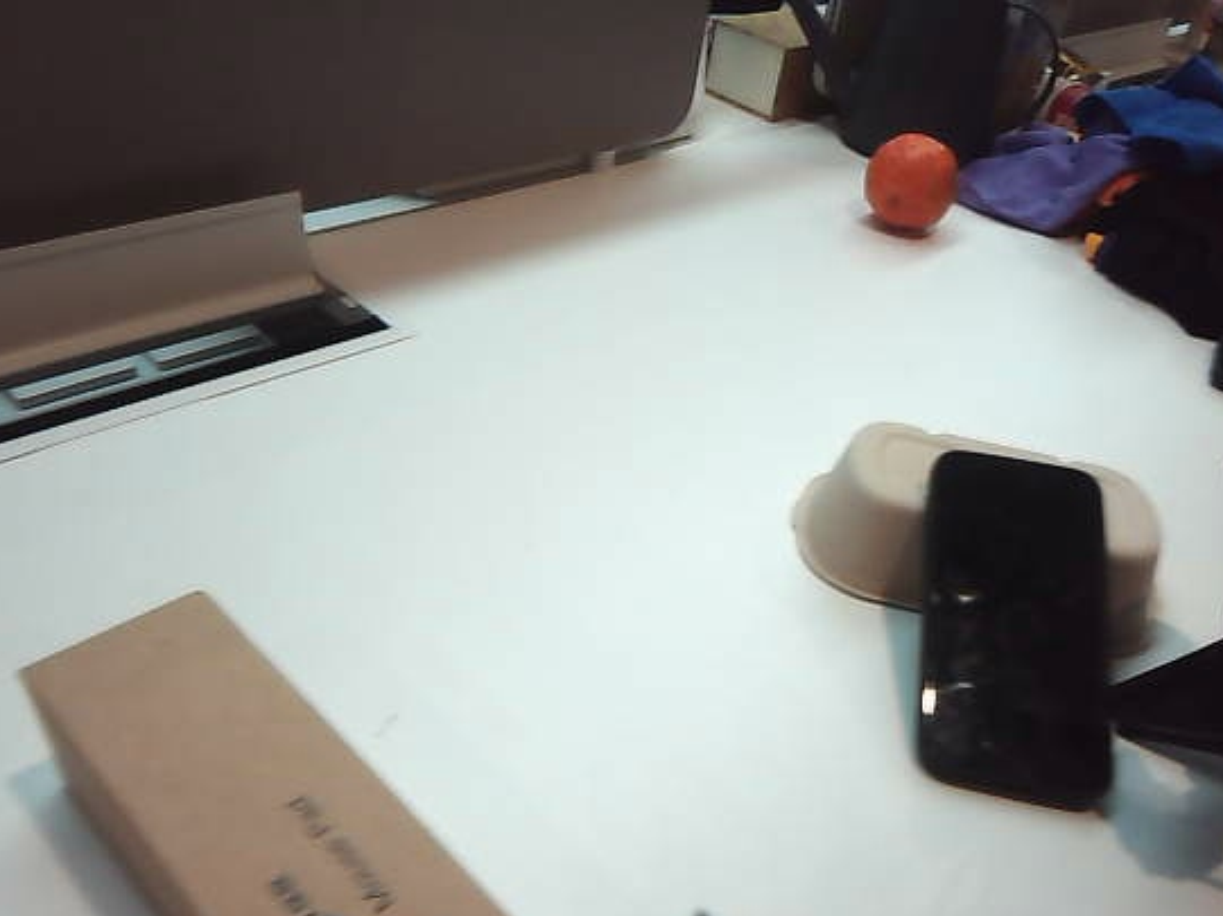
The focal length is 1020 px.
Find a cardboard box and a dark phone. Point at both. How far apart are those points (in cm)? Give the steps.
Cardboard box: at (247, 819), depth ≈ 31.1 cm
Dark phone: at (1011, 672), depth ≈ 44.9 cm
Difference in the image plane ≈ 28.5 cm
Depth difference = 44.9 - 31.1 = 13.8 cm
Distance = sqrt(difference in the image plane^2 + depth difference^2) = sqrt(28.5^2 + 13.8^2) = 31.7 cm
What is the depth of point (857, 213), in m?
0.946
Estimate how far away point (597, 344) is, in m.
0.700
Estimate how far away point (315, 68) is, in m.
0.684
